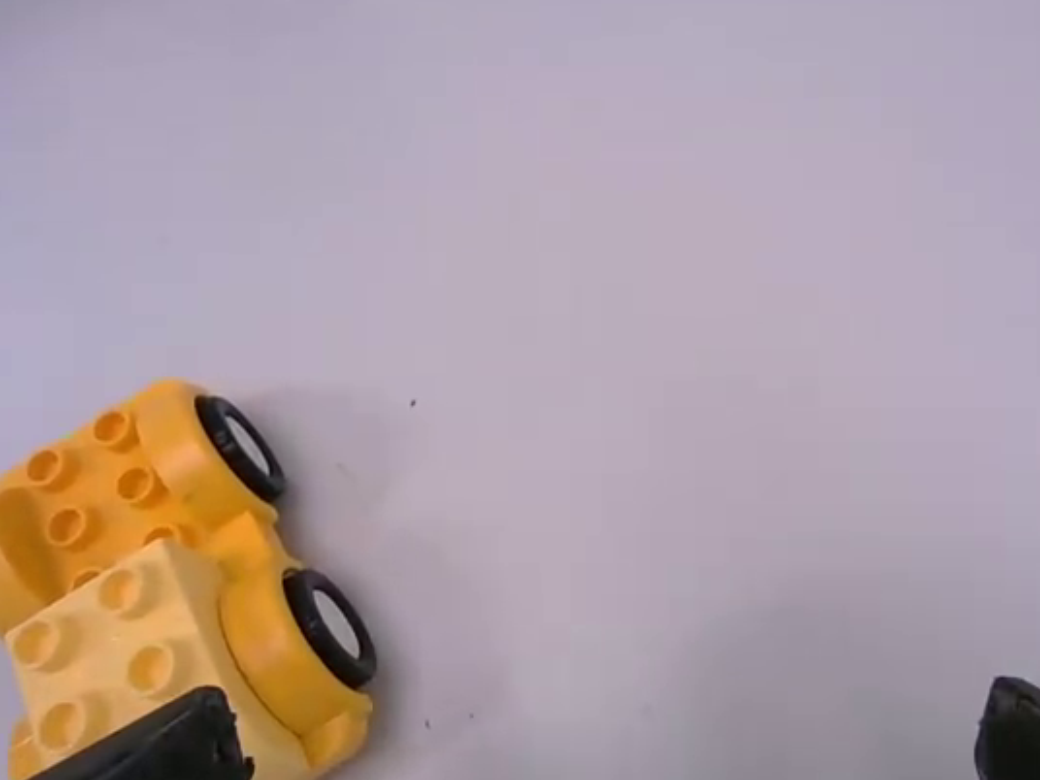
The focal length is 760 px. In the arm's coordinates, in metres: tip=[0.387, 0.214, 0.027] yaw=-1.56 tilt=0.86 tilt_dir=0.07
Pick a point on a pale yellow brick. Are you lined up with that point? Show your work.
Pale yellow brick: at (109, 643)
Where the gripper would land if lowered vertically: (637, 745)
Gap right in the image ~ -0.089 m
Gap up in the image ~ 0.016 m
Image right, in the arm's axes = (cos(yaw), sin(yaw)) = (cos(-1.56), sin(-1.56)) = (0.011, -1.000)
Image up, in the arm's axes = (-sin(yaw), cos(yaw)) = (1.000, 0.011)
Move = gap right * image right + gap up * image up = -0.089 * (0.011, -1.000) + 0.016 * (1.000, 0.011) = (0.015, 0.089) m
Target = tip + move = (0.387, 0.214) + (0.015, 0.089) = (0.402, 0.303) m
Distance to move = sqrt(0.015**2 + 0.089**2) = 0.090 m
Lined up (within 0.02 m)? 0.090 >= 0.02, so no
